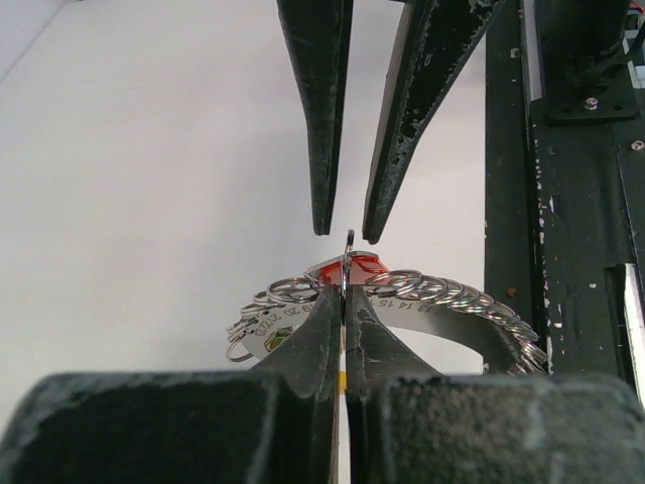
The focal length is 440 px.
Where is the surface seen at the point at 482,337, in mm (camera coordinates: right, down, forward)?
(66, 39, 174)

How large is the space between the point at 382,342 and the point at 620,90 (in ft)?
1.257

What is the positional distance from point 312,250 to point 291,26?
273mm

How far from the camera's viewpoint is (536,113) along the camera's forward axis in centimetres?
37.2

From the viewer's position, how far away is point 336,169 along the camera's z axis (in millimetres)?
125

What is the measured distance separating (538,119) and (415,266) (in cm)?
17.6

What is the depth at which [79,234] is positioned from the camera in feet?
1.492

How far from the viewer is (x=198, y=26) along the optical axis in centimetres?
61.6

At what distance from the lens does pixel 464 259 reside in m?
0.323

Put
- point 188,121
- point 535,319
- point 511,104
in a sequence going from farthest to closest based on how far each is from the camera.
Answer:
point 188,121
point 511,104
point 535,319

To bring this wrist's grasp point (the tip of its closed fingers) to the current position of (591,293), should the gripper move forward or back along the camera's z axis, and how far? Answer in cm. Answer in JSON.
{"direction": "forward", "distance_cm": 13.1}

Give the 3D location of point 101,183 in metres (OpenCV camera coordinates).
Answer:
(-0.241, -0.064, 0.489)

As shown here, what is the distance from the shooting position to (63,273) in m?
0.430

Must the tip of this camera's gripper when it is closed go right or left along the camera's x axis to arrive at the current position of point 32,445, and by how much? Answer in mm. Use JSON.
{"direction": "left", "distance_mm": 28}

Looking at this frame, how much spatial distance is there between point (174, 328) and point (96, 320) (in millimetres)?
81

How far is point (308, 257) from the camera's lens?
0.363 meters

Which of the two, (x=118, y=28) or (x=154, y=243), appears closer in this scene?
(x=154, y=243)

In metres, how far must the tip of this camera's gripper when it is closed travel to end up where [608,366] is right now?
0.209

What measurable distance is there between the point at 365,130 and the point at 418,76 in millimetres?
328

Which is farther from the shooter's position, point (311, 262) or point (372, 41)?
point (372, 41)

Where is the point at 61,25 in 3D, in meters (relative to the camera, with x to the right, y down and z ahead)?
(-0.424, -0.353, 0.735)

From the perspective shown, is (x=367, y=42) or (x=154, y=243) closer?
(x=154, y=243)

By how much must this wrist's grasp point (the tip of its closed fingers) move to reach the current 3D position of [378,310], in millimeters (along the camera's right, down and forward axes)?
(13, 7, 10)

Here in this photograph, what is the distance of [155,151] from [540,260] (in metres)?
0.406

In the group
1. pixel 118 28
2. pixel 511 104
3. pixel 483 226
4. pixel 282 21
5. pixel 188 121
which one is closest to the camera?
pixel 282 21

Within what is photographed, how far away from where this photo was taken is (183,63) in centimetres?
57.6

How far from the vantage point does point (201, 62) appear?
56.6cm
